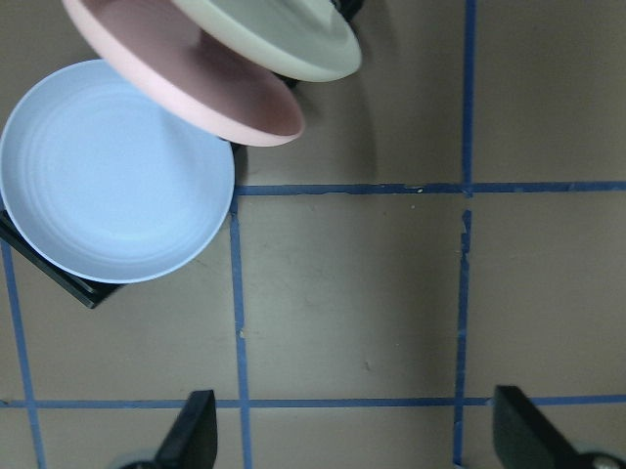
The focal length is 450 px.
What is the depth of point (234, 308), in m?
0.490
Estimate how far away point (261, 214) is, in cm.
47.0
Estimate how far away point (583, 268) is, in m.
0.481
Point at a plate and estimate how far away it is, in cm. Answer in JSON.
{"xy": [115, 188], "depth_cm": 43.5}
